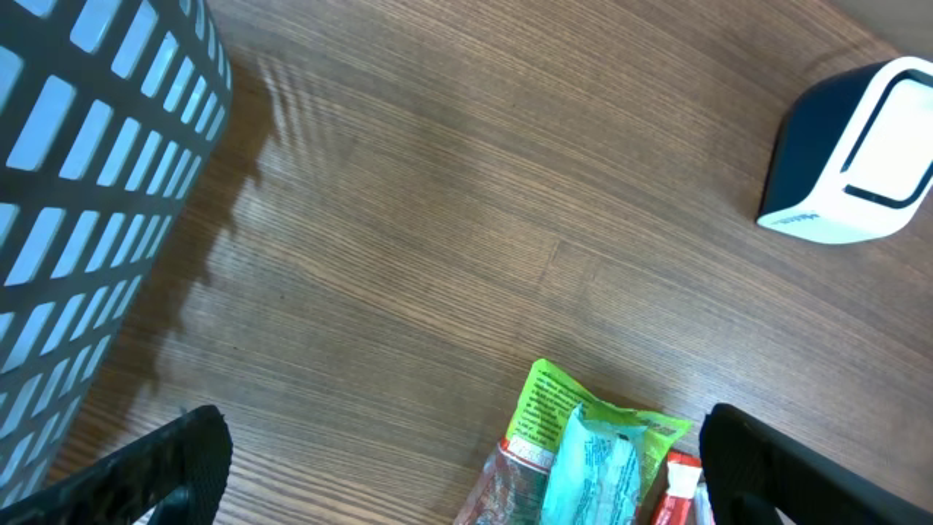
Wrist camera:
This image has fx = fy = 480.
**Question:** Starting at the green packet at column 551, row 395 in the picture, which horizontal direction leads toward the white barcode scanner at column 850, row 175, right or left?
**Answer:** right

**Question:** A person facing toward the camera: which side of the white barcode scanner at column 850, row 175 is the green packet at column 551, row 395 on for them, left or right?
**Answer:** right

